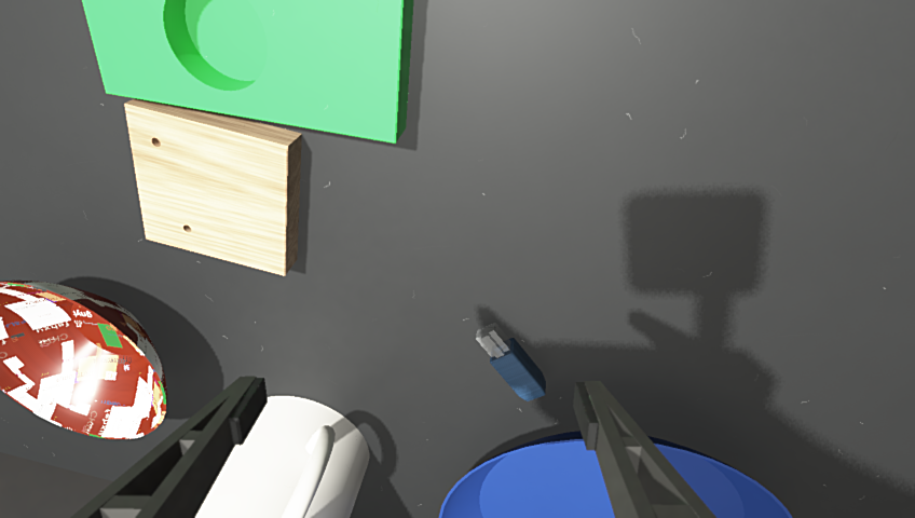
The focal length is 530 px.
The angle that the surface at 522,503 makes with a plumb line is 90 deg.
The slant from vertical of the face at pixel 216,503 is 0 deg.
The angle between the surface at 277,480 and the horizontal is 90 deg.
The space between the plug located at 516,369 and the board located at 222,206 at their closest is 0.101 metres.
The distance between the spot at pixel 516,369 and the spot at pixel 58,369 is 0.286 metres.
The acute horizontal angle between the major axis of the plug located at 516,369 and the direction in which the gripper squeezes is 54 deg.
